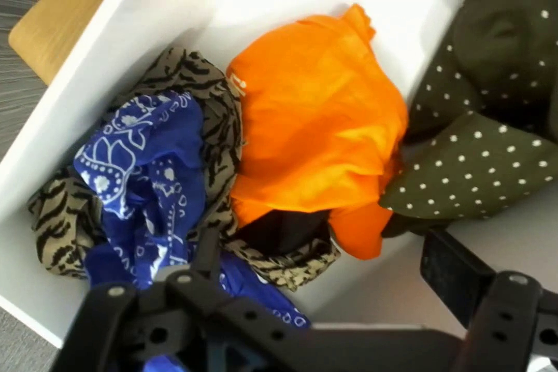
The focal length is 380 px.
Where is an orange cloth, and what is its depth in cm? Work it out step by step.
Position in the image: (316, 114)
Endpoints: (243, 136), (405, 130)
Apparent span = sqrt((405 - 243)^2 + (136 - 130)^2) = 162 px
Physical span: about 11.9 cm
Distance = focal length * physical span / apparent span = 380 * 11.9 / 162 = 27.9 cm
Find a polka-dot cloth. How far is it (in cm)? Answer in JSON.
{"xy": [477, 170], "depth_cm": 25.3}
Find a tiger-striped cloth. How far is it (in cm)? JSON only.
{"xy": [220, 147], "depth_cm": 27.0}
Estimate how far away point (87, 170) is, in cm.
22.5
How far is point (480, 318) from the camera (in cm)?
9.0
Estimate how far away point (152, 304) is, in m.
0.11
